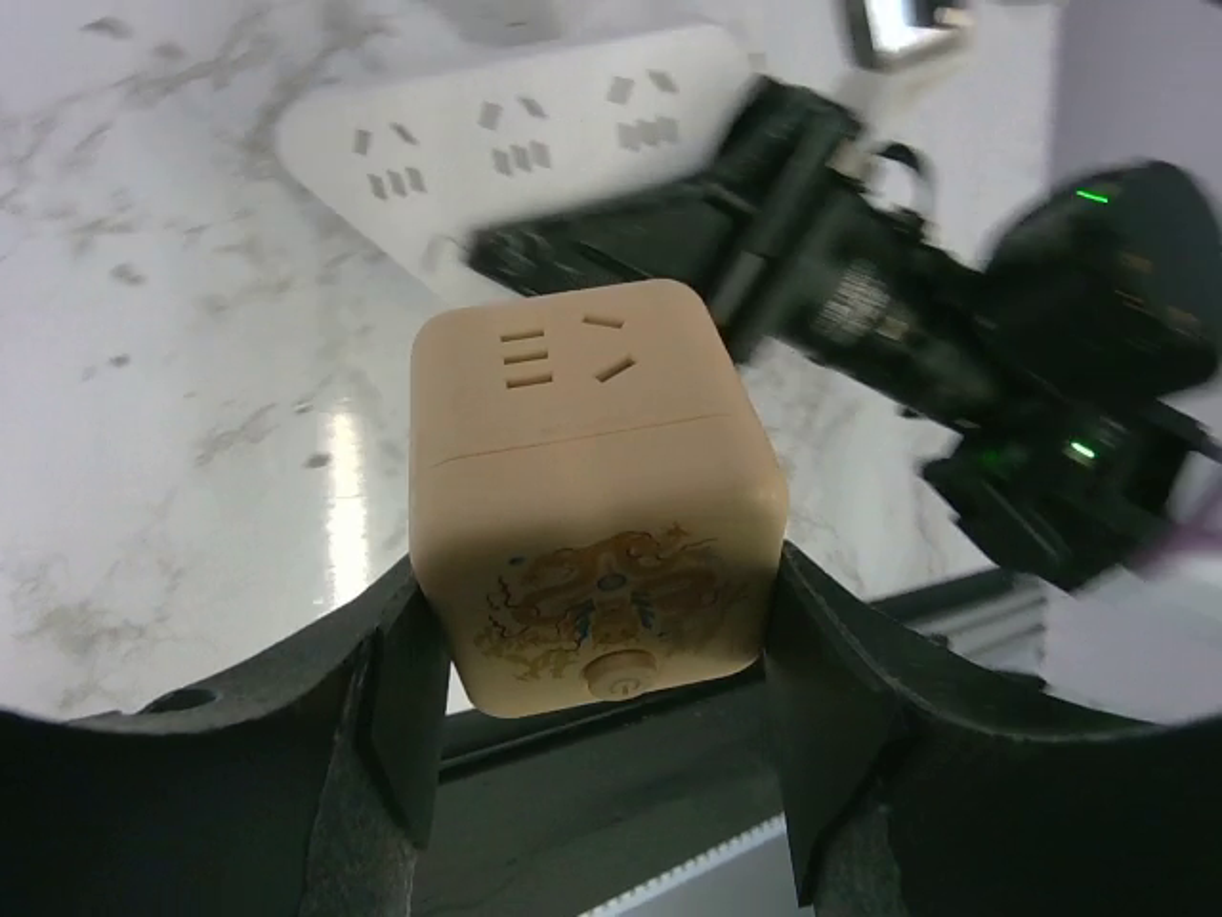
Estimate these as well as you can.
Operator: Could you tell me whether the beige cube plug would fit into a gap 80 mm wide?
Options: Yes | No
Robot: Yes
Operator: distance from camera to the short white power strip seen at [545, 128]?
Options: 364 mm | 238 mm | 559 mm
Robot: 238 mm
